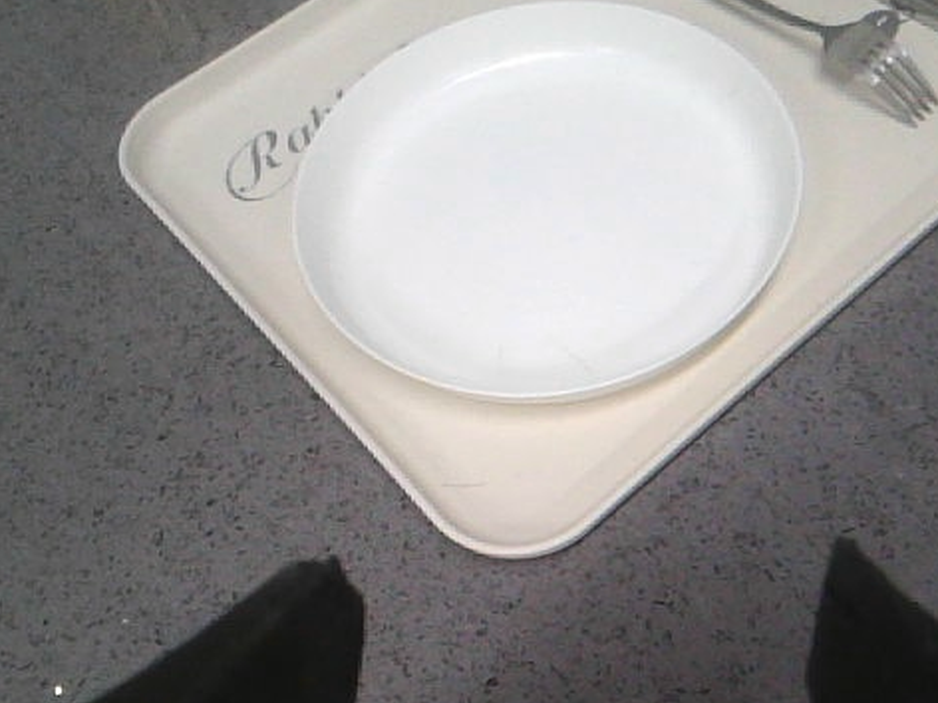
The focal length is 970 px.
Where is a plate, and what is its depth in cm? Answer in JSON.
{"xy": [547, 201], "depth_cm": 36.9}
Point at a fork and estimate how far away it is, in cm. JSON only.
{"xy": [859, 48], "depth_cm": 37.9}
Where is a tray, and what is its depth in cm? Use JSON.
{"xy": [511, 479], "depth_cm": 31.6}
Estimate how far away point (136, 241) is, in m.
0.385
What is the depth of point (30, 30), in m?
0.456
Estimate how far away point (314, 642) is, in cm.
10.2
